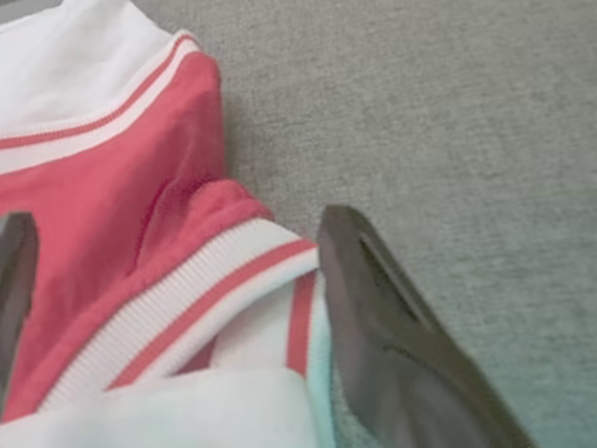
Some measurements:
What's the distance from my viewpoint to the spot at (399,37)?
19.2 centimetres.
Range to the spot at (84,129)?
17.4 centimetres.
What's the distance between the spot at (399,37) and the spot at (84,129)?
8.7 centimetres.
distance from the spot at (84,169) to the spot at (590,433)?
11.3 centimetres.
Which is farther away in this picture, the spot at (555,60) or the spot at (590,433)?
The spot at (555,60).
Give me the depth of the spot at (538,90).
16.7 centimetres.
Checking: how far is the spot at (360,170) from my camera right now?
16.0 centimetres.
Checking: how far is the spot at (84,169) from my camera right now?
16.1 centimetres.
